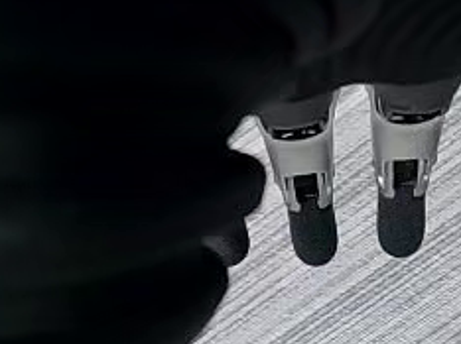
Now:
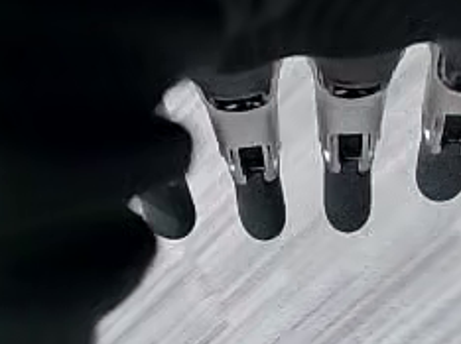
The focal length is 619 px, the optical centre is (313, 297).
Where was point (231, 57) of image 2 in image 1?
on the gripper
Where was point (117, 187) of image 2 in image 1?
on the gripper
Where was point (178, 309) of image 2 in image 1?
out of view
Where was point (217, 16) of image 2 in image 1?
on the gripper
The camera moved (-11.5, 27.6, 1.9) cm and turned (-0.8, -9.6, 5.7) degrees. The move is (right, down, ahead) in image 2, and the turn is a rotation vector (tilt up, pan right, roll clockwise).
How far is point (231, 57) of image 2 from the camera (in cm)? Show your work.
In image 1: it moves with the camera, so can't triangulate
Estimated depth ~ 7.5 cm
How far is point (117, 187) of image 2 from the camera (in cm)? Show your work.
In image 1: it moves with the camera, so can't triangulate
Estimated depth ~ 6.0 cm
